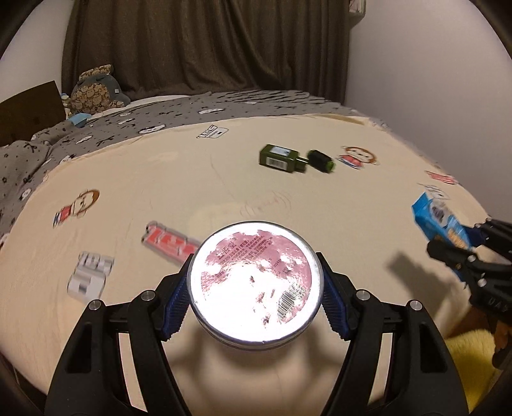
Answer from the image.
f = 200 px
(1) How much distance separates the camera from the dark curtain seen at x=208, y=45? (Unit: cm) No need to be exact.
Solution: approximately 107 centimetres
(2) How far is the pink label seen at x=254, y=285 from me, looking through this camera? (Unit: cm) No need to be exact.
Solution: approximately 8 centimetres
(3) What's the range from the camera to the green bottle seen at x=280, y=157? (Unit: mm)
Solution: approximately 316 millimetres
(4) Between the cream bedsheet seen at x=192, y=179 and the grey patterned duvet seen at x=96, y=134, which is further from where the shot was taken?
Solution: the grey patterned duvet
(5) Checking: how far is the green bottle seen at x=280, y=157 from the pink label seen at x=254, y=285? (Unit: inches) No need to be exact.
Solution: approximately 10 inches
